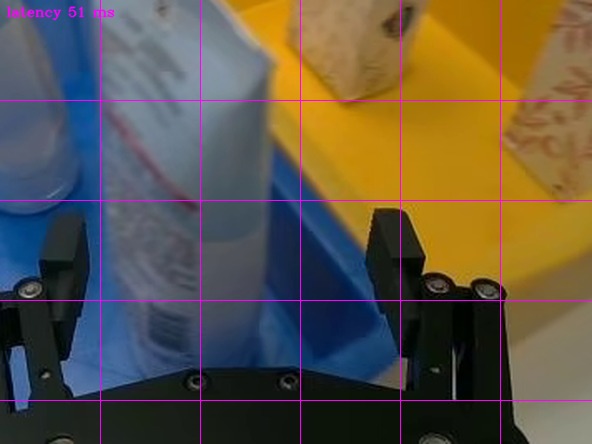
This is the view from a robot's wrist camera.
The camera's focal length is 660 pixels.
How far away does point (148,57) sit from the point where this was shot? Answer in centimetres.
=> 13.4 centimeters, roughly.
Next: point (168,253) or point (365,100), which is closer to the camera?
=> Pretty sure it's point (168,253).
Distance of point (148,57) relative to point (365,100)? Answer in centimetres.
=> Somewhere around 23.1 centimeters.
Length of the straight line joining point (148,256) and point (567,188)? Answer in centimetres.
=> The distance is about 21.4 centimeters.
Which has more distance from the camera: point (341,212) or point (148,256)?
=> Point (341,212), I'd say.
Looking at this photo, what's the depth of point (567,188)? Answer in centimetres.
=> 31.3 centimeters.
